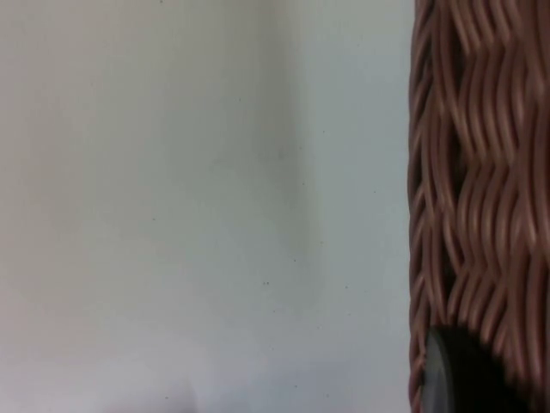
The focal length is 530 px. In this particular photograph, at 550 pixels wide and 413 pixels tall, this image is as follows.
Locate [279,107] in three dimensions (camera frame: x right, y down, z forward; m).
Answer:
(0.001, -0.073, 0.357)

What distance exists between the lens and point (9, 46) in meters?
0.28

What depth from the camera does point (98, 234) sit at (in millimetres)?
300

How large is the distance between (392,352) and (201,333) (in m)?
0.15

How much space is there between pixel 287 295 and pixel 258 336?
0.03 meters

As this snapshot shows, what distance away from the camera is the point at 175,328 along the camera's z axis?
318mm

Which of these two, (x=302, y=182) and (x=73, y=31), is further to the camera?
(x=302, y=182)

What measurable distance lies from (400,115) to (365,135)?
0.04m

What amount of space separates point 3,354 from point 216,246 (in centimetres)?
12.9

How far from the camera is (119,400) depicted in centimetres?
30.1

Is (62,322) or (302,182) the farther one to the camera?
(302,182)

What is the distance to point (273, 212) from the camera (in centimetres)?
35.2

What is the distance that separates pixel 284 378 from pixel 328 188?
5.22 inches

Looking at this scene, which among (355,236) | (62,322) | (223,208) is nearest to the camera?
(62,322)

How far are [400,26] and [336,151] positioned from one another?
4.62 inches

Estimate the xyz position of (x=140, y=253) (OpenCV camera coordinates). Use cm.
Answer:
(-8.1, 2.2, 31.0)

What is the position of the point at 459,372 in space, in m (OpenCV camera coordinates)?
(0.040, 0.034, 0.117)

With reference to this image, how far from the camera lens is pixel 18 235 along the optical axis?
28.1 cm

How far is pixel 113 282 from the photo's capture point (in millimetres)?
302

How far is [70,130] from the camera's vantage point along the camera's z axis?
0.969 feet

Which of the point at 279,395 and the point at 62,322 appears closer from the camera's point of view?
the point at 62,322

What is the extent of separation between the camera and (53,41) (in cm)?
29.3

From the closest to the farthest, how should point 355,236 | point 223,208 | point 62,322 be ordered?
point 62,322 < point 223,208 < point 355,236
